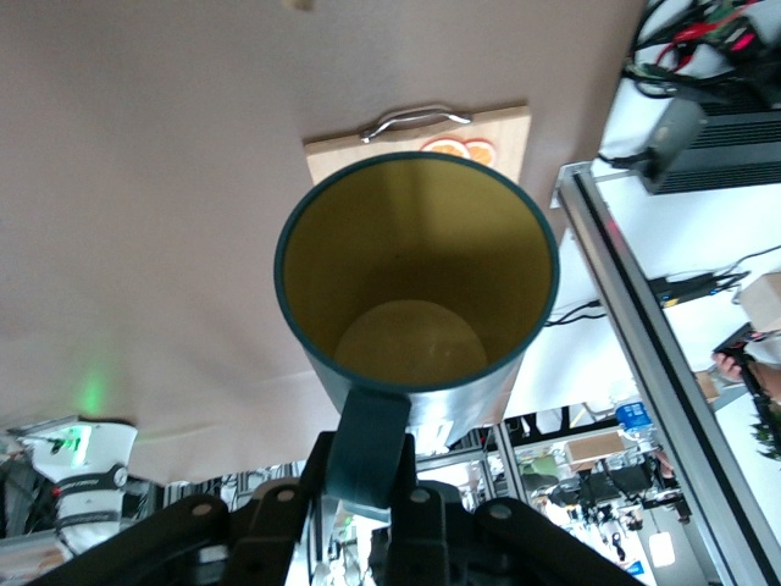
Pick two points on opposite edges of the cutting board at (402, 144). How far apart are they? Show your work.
True size ≈ 24.3 cm
Endpoints: (304, 146), (526, 143)
Size in the image = √((526 − 304)² + (146 − 143)²) = 222 px
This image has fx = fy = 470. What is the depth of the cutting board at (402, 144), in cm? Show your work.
Depth = focal length × true size / size in the image = 470 × 24.3 / 222 = 51.4 cm
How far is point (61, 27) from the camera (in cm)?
35.7
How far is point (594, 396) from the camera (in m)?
1.61
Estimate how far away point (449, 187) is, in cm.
16.7
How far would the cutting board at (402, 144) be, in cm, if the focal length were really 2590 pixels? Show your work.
Depth = focal length × true size / size in the image = 2590 × 24.3 / 222 = 283.5 cm
